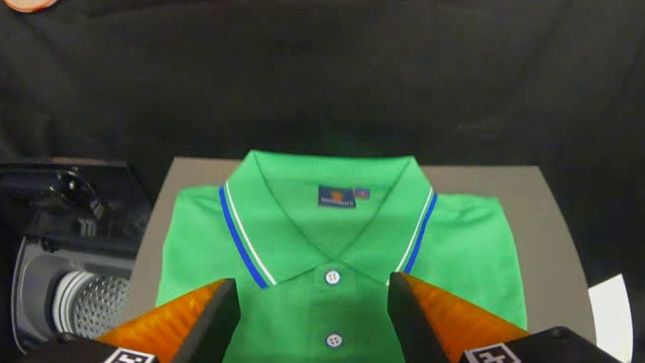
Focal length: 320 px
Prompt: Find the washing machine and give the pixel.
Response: 67,260

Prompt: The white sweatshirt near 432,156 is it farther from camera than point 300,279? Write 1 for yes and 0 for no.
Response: I don't see the white sweatshirt anywhere in the frame.

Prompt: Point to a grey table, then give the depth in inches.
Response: 542,221, 9.3 in

